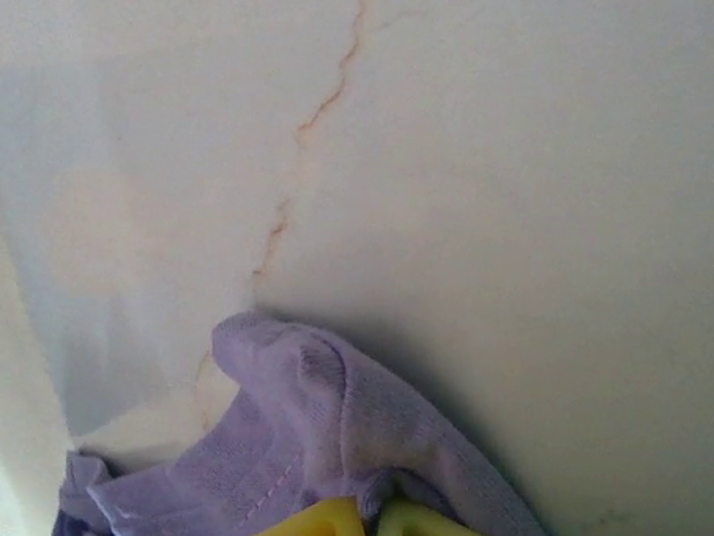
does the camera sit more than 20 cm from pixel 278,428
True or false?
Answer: false
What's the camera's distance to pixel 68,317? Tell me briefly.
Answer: Around 18.4 cm.
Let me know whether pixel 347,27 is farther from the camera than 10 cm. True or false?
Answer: false
